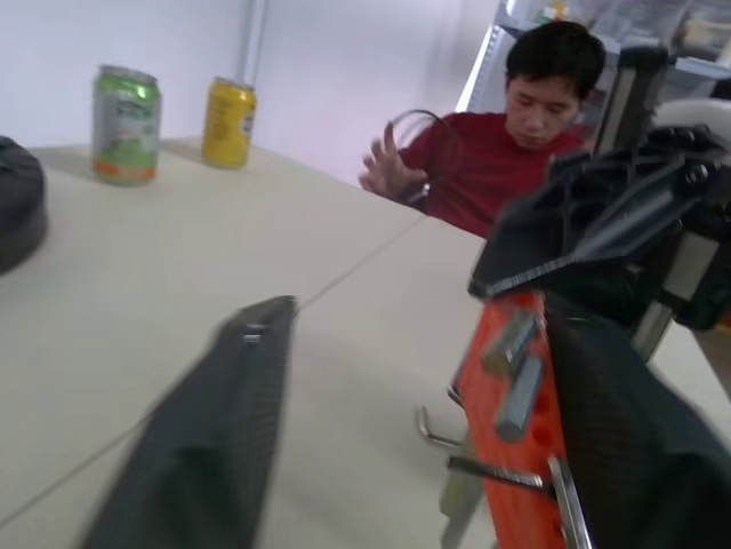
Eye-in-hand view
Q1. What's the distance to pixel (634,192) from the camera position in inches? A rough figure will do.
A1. 4 inches

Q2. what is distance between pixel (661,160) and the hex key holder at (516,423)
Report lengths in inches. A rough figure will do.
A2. 3 inches

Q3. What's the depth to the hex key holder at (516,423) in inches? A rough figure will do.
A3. 3 inches

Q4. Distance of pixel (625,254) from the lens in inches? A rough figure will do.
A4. 3 inches

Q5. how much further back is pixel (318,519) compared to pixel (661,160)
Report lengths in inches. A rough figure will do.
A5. 4 inches

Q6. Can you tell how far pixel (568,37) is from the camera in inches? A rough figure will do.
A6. 33 inches

